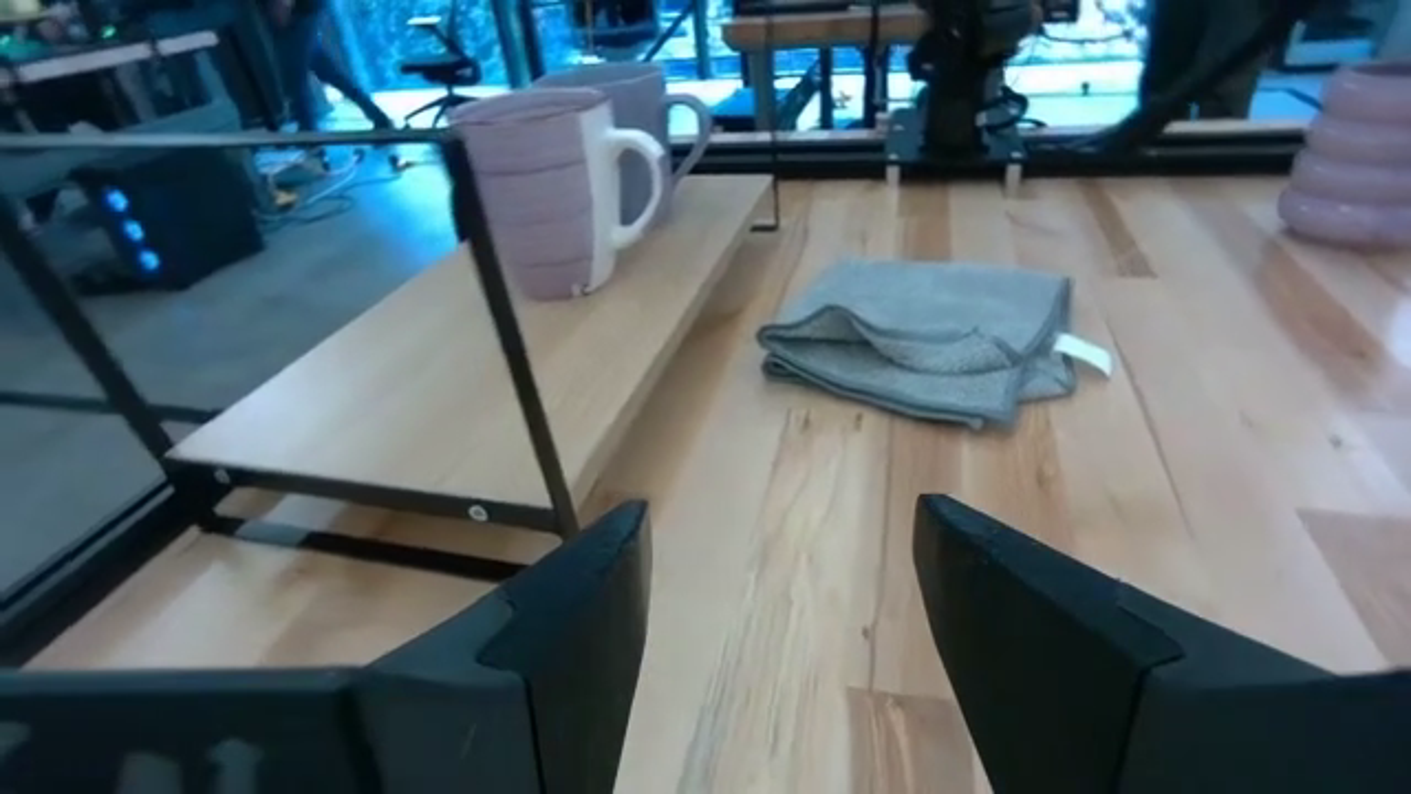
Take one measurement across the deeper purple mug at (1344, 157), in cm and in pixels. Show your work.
Real size: about 11.2 cm
Opposite edges: (1344, 69), (1344, 245)
Apparent size = 245 - 69 = 176 px
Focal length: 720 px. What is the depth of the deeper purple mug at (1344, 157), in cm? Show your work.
Distance from the camera = focal length * real size / apparent size = 720 * 11.2 / 176 = 45.8 cm
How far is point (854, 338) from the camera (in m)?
0.400
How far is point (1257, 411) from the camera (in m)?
0.349
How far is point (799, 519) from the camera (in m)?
0.316
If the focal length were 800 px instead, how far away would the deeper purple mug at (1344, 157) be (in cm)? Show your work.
Distance from the camera = focal length * real size / apparent size = 800 * 11.2 / 176 = 50.9 cm
